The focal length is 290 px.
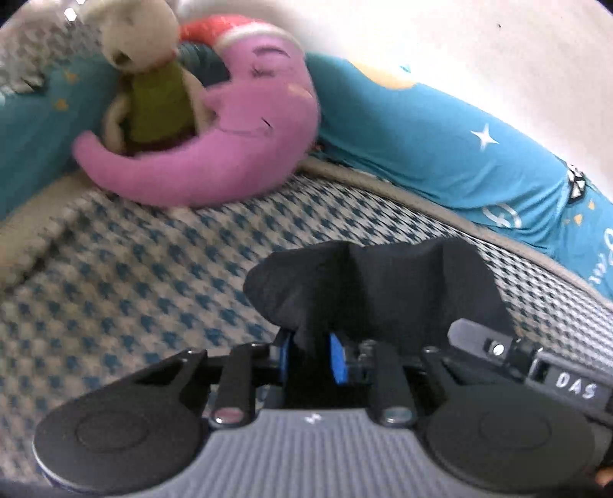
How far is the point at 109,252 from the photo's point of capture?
19.8cm

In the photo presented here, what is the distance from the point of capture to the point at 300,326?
0.13 m

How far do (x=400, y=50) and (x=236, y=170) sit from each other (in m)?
0.38

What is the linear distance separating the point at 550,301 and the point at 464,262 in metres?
0.29

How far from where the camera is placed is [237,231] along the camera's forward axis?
0.27m

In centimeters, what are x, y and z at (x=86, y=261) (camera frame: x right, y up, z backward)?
(-19.0, 0.4, -18.5)

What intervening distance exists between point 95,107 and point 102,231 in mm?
177

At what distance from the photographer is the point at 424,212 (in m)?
0.39

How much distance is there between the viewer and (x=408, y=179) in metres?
0.41

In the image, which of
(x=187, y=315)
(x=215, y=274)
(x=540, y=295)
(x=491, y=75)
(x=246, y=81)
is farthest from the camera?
(x=491, y=75)

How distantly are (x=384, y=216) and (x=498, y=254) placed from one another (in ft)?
0.62

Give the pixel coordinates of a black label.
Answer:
(576, 380)

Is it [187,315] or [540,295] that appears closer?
[187,315]

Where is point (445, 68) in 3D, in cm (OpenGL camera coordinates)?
(23.0, 34.5, -37.4)

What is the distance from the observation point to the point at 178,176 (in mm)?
252

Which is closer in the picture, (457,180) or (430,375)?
(430,375)

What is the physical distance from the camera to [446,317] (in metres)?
0.16

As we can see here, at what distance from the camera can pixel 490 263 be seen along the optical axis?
0.34m
